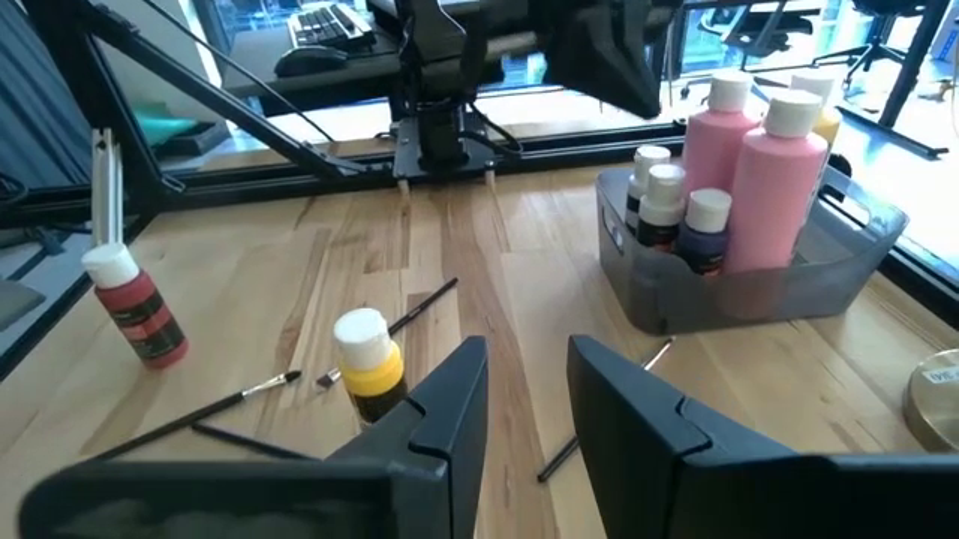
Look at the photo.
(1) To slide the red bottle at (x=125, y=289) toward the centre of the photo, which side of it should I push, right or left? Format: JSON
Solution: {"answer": "left"}
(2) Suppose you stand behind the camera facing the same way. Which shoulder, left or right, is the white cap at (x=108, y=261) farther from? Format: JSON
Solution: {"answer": "right"}
